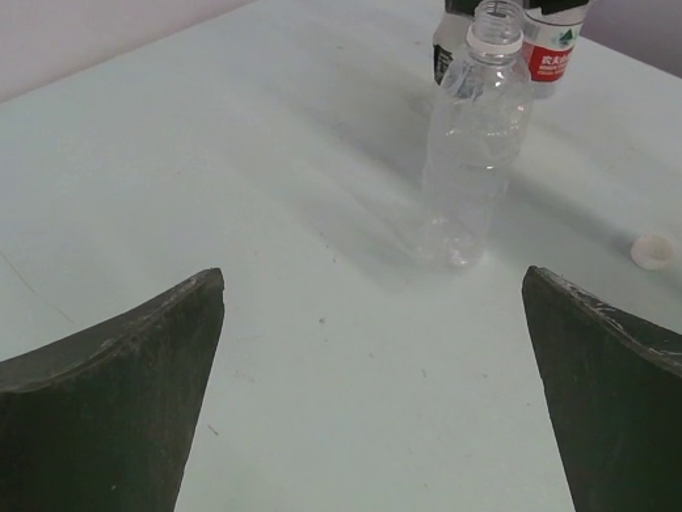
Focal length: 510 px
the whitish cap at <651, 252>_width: 3.1 centimeters
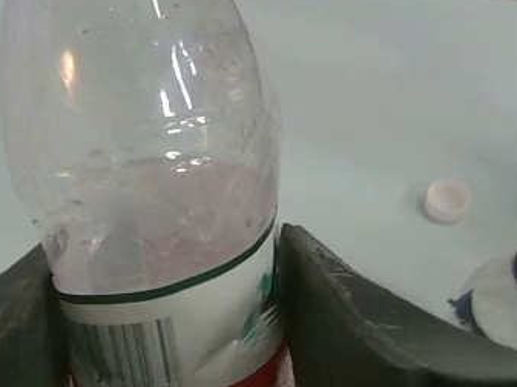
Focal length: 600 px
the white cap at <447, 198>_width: 3.5 centimeters
